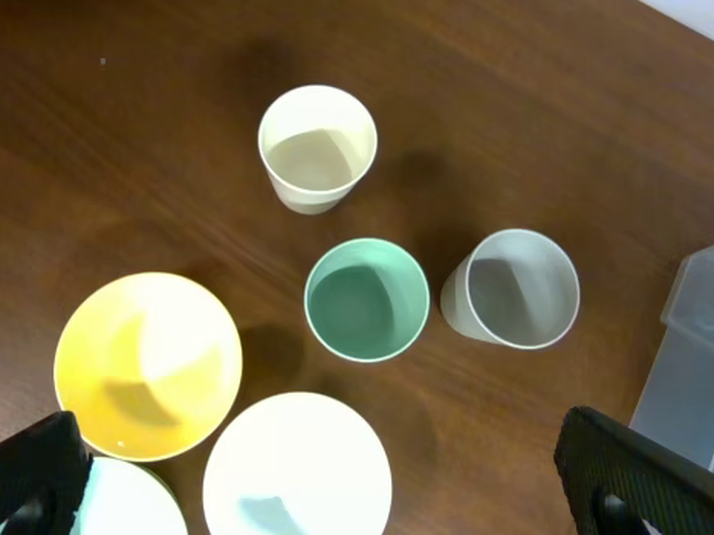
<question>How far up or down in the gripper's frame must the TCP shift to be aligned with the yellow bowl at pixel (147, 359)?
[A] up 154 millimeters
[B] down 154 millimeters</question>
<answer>B</answer>
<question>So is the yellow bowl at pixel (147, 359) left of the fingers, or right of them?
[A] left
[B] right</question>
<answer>A</answer>
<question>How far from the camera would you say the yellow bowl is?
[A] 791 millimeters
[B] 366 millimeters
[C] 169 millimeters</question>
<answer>B</answer>
